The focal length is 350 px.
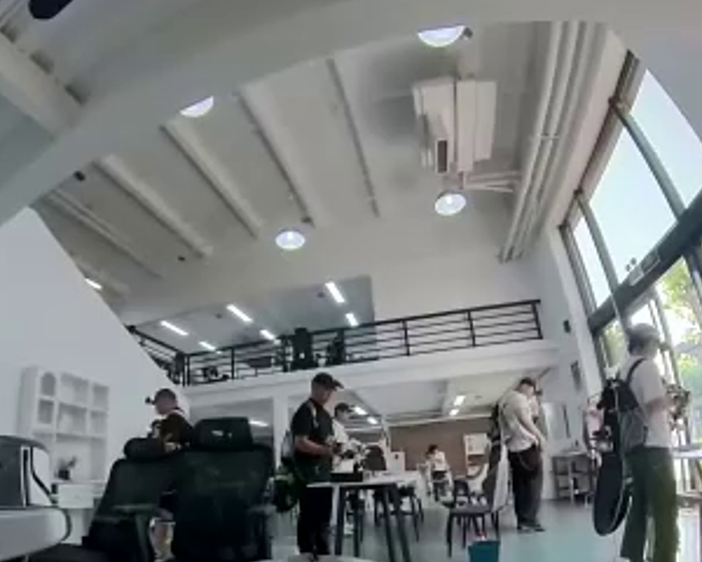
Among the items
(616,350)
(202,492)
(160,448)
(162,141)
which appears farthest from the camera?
(162,141)

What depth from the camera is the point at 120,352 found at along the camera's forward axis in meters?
4.237

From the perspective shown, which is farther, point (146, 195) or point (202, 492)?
point (146, 195)

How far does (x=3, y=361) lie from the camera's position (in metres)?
2.452

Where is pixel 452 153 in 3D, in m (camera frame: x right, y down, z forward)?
(1.477, -1.895, 5.263)

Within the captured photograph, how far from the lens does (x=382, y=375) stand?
6.430m

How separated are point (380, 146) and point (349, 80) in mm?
1432

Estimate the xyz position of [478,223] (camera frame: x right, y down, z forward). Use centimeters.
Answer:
(271.5, -128.9, 768.5)

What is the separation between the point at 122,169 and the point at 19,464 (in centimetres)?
612.4

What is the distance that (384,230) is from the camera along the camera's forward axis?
804.8 centimetres

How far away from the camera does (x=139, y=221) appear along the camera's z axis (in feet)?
23.460

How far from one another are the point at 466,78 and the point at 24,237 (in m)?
5.862

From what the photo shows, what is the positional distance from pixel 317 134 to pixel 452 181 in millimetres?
2524

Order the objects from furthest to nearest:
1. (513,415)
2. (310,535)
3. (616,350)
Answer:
(616,350)
(513,415)
(310,535)

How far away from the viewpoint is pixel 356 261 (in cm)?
778.8

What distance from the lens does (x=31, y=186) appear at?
1723 millimetres

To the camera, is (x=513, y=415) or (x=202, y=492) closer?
(x=202, y=492)

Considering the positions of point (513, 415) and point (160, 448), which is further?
point (513, 415)

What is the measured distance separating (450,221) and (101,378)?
23.246 feet

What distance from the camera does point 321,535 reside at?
224.2 cm

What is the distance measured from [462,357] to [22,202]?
21.301 ft

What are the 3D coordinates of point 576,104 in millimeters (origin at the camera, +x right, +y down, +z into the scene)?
(2883, -2412, 4263)

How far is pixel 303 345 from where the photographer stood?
6.994 metres
